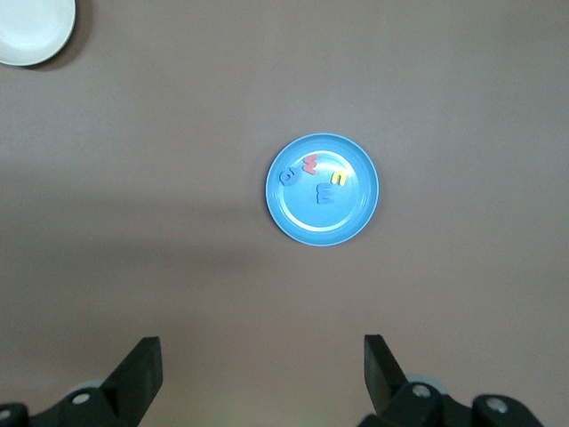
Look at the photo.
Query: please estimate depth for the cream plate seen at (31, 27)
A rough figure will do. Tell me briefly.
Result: Somewhere near 566 mm.
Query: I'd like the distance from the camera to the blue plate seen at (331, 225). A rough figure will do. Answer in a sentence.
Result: That's 624 mm.
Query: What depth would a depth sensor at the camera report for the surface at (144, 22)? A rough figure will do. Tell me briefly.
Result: Approximately 576 mm.
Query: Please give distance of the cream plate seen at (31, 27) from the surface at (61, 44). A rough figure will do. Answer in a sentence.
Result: My estimate is 61 mm.
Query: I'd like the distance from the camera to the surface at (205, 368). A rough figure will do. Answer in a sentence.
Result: Its depth is about 673 mm.
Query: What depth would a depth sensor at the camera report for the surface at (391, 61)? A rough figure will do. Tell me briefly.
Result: Estimated at 588 mm.
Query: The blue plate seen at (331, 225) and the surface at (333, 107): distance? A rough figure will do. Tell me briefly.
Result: roughly 209 mm
